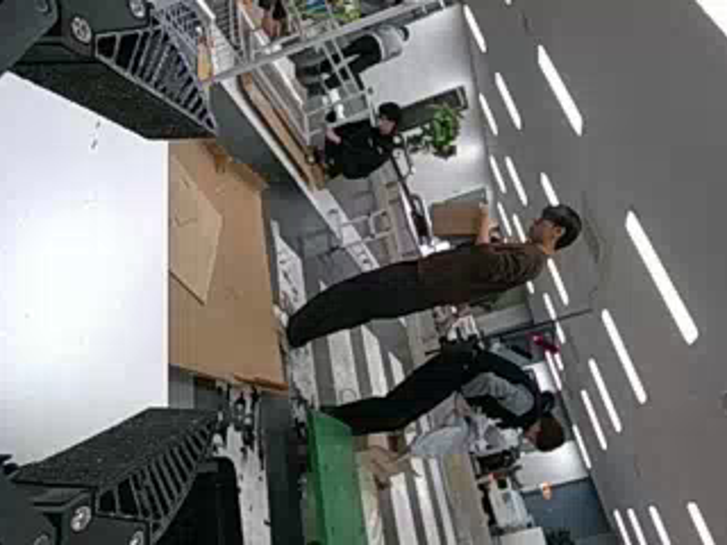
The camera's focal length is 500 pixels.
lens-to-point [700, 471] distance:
4.57 m
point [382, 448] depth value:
3.47 m
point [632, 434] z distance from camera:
6.95 m
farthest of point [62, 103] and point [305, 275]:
Point [305, 275]
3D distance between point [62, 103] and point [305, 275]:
3.03 m
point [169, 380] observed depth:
1.85 m
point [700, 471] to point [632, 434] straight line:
2.51 m
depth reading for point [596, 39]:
4.05 m
